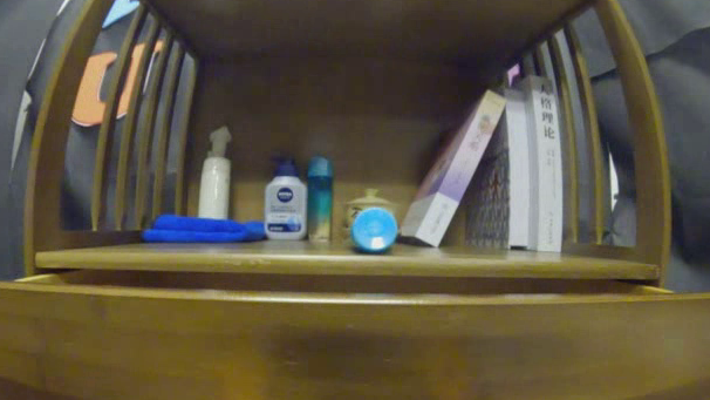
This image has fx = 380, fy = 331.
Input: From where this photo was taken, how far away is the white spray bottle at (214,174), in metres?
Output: 0.56
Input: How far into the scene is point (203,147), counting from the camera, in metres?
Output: 0.62
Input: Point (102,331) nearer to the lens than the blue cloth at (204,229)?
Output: yes
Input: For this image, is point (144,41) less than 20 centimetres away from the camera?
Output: no
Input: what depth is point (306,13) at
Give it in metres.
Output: 0.51
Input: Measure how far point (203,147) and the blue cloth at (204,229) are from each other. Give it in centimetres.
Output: 24
